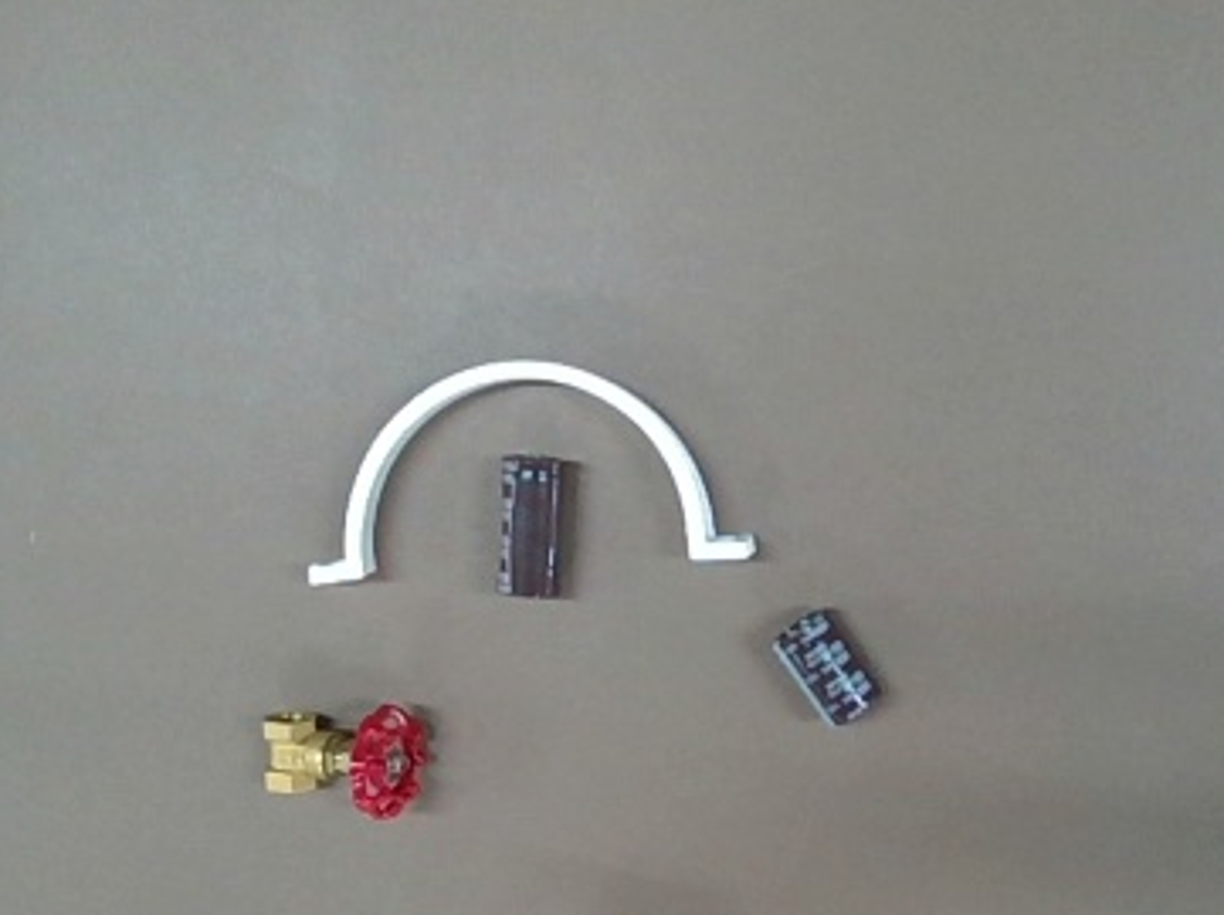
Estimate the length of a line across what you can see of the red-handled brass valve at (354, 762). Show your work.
Real size ≈ 7.3 cm
Opposite edges: (269, 762), (425, 762)
Size in pixels = 425 − 269 = 156 px
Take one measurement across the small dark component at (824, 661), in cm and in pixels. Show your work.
Real size ≈ 5.1 cm
Opposite edges: (797, 620), (860, 716)
Size in pixels = √((860 − 797)² + (716 − 620)²) = 115 px
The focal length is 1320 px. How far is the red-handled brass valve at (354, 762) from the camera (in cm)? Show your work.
Depth = focal length × real size ÷ size in pixels = 1320 × 7.3 ÷ 156 = 61.8 cm
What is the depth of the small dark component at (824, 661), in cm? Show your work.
Depth = focal length × real size ÷ size in pixels = 1320 × 5.1 ÷ 115 = 58.5 cm
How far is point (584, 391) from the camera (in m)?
0.59
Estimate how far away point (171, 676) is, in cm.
62.7
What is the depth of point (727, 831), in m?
0.62
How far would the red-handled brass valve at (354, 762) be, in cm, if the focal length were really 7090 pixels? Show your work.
Depth = focal length × real size ÷ size in pixels = 7090 × 7.3 ÷ 156 = 331.8 cm
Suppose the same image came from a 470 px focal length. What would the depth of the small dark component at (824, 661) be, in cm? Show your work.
Depth = focal length × real size ÷ size in pixels = 470 × 5.1 ÷ 115 = 20.8 cm
